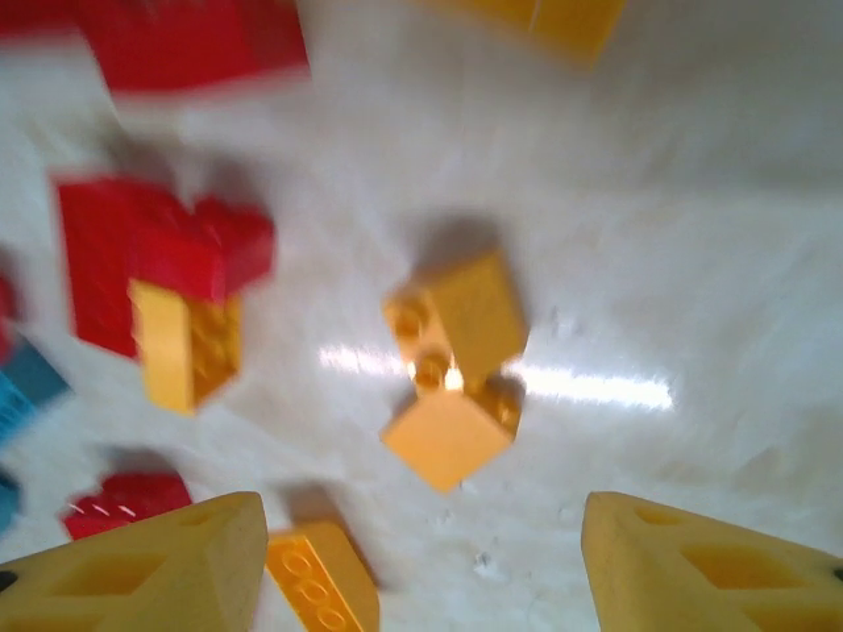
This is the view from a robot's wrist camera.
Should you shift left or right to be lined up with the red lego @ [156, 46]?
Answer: Left.
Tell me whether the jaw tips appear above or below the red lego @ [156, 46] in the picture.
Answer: Below.
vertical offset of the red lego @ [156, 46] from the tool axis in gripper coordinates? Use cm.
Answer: 7.9 cm up.
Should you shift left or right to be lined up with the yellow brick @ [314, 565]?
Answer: Left.
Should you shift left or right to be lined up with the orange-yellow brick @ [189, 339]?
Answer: Left.
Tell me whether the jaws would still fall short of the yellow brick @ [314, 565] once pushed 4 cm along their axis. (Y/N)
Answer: Y.
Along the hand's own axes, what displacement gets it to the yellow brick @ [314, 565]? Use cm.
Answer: 4.5 cm left, 11.4 cm down, 8.2 cm forward.
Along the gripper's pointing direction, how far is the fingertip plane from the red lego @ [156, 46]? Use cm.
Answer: 8.3 cm.
